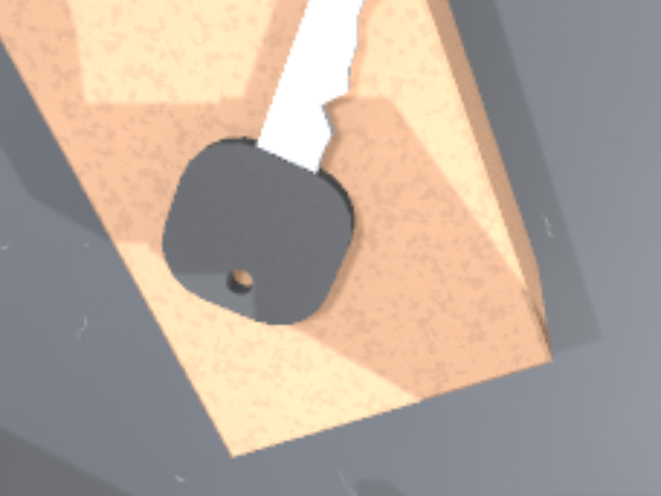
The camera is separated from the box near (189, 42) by 12.0 cm.
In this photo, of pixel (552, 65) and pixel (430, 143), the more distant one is pixel (552, 65).
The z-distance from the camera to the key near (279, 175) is 12.0 cm.
